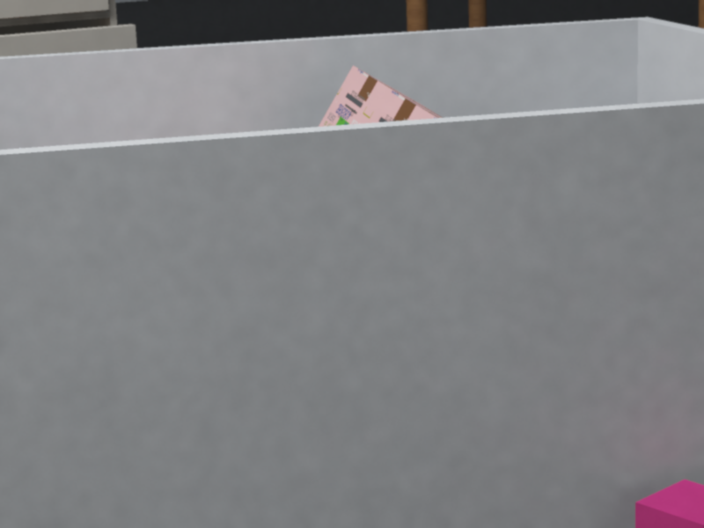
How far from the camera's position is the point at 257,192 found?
0.677 meters

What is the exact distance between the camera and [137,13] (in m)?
4.008

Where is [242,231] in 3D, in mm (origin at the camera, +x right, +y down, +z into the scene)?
(-49, -14, 680)

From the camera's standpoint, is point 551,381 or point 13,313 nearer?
point 13,313

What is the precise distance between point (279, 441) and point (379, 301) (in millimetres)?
80

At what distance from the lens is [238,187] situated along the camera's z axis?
67.5 cm

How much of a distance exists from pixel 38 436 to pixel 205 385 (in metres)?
0.077

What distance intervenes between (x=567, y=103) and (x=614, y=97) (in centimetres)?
3.6

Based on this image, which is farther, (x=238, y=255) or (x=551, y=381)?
(x=551, y=381)

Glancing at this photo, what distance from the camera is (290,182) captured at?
0.679 meters

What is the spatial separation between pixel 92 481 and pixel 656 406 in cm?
27.1

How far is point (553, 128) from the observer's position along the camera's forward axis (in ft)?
2.289

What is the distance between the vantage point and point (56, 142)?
1.038m

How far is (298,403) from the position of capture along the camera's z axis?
704mm

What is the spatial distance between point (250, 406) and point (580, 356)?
0.520ft

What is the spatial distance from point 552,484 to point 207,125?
0.423 meters

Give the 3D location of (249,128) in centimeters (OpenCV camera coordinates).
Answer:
(-7.1, -9.4, 106.3)

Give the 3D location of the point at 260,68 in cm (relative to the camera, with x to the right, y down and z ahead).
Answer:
(-6.3, -13.5, 105.4)

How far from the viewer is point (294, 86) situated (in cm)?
106.2

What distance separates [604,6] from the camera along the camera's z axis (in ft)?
12.013
